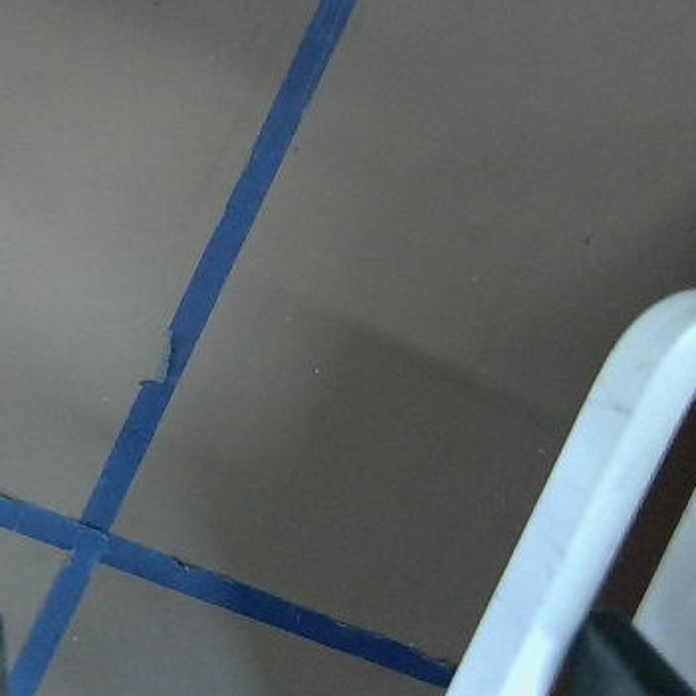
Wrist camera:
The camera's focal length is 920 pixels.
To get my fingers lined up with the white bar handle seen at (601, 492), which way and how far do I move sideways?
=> 0.052 m to the right
